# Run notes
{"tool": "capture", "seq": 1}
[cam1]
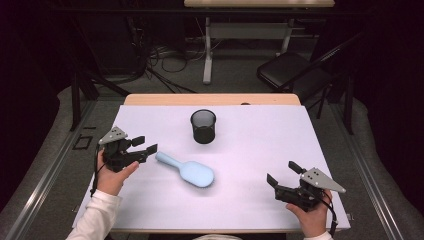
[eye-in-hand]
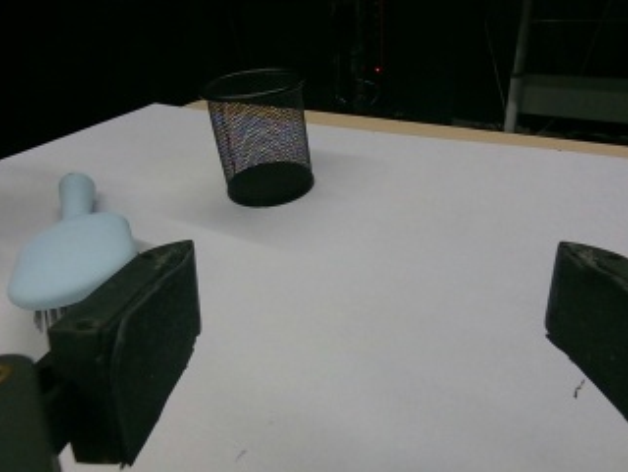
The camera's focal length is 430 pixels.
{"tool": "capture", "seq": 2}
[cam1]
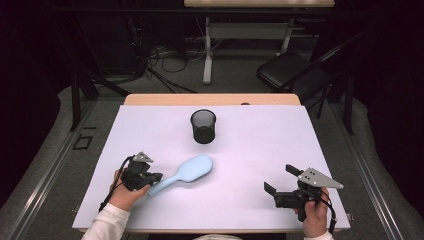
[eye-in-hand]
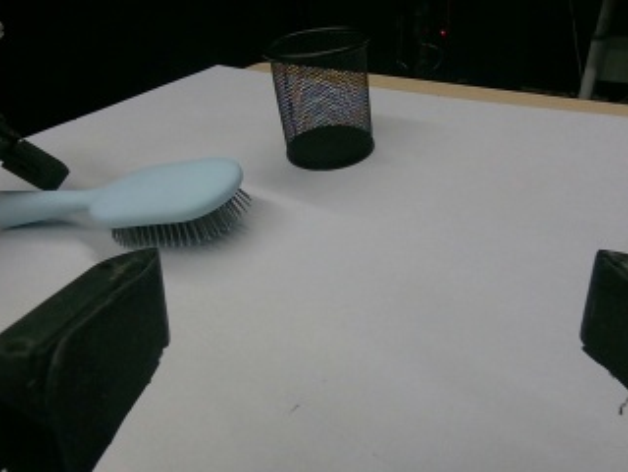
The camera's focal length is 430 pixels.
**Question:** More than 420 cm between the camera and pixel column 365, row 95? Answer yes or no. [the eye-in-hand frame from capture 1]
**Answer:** no

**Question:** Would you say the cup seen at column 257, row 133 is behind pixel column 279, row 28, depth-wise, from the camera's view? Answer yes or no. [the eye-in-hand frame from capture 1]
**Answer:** no

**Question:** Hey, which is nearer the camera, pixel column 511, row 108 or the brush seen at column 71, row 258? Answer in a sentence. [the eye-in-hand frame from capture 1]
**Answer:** From the camera's viewpoint, the closer of pixel column 511, row 108 and the brush seen at column 71, row 258 is the brush seen at column 71, row 258.

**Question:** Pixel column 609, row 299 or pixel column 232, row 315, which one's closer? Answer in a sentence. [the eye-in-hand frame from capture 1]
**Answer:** Of pixel column 609, row 299 and pixel column 232, row 315, the one nearer the lens is pixel column 609, row 299.

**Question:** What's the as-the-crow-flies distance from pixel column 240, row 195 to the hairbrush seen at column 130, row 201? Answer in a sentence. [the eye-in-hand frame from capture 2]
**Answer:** The distance of pixel column 240, row 195 from the hairbrush seen at column 130, row 201 is about 8.2 cm.

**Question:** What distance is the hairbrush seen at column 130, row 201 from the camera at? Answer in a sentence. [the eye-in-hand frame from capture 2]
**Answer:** The distance from the camera to the hairbrush seen at column 130, row 201 is 29.7 cm.

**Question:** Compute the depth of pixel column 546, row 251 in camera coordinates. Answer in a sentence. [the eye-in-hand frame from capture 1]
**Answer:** Pixel column 546, row 251 sits 28.5 cm from the camera.

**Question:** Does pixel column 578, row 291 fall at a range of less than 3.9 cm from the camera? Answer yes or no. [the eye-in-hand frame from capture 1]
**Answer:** no

